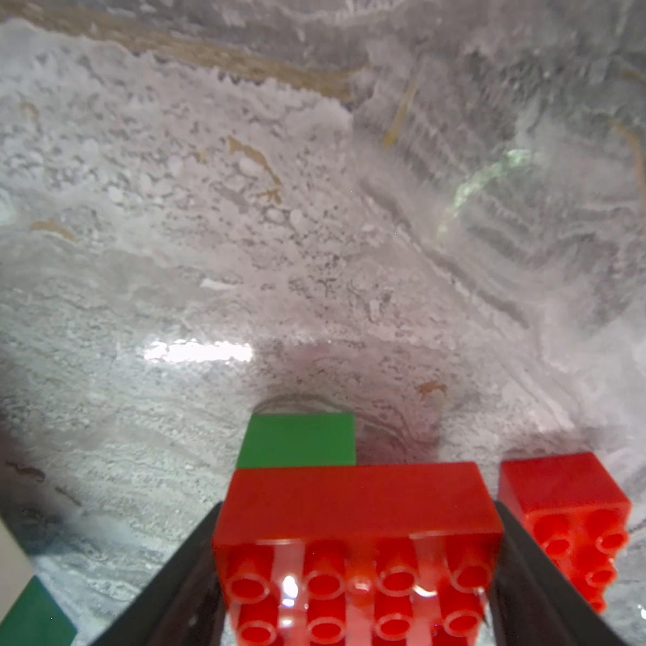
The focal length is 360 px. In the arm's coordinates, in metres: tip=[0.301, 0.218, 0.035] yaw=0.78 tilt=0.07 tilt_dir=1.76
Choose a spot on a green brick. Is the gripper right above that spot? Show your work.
Green brick: at (296, 447)
Going straight down, the gripper lands at: (357, 523)
Error right in the image ≈ -0.016 m
Error up in the image ≈ 0.012 m
Image right, in the arm's axes = (cos(yaw), sin(yaw)) = (cos(0.78), sin(0.78)) = (0.711, 0.703)
Image up, in the arm's axes = (-sin(yaw), cos(yaw)) = (-0.703, 0.711)
Move = error right · image right + error up · image up = -0.016 · (0.711, 0.703) + 0.012 · (-0.703, 0.711) = (-0.020, -0.003) m
New position = tip + move = (0.301, 0.218) + (-0.020, -0.003) = (0.281, 0.215) m
Length of the move = √((-0.020)² + (-0.003)²) = 0.02022 m
Lined up (within 0.02 m)? 0.02022 ≥ 0.02, so no
